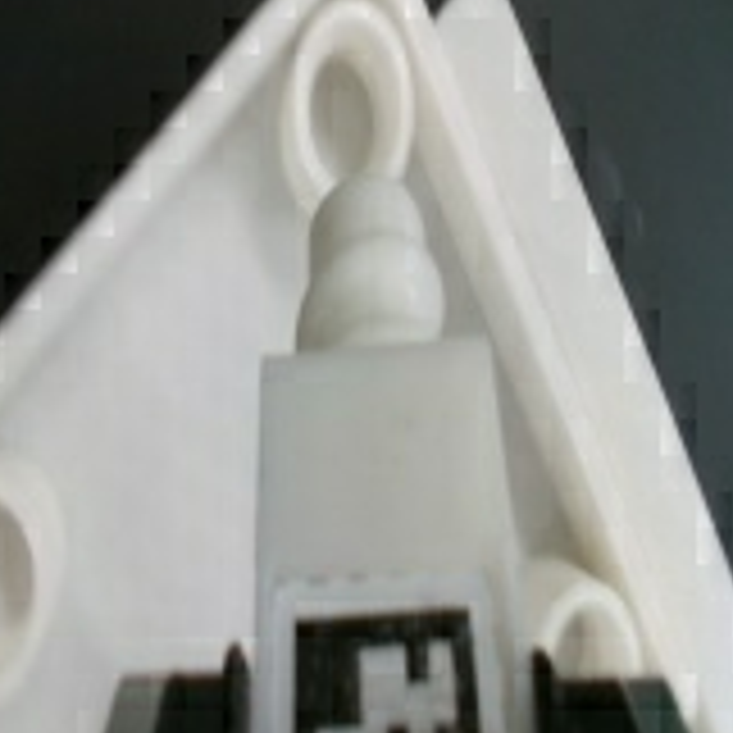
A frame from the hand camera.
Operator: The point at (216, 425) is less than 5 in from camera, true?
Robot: no
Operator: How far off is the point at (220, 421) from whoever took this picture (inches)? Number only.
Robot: 8.2
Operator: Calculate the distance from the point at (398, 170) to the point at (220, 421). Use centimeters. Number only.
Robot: 6.6
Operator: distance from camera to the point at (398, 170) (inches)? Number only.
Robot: 8.0
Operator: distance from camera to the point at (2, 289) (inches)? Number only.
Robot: 7.6
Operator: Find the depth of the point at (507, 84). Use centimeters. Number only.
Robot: 20.4
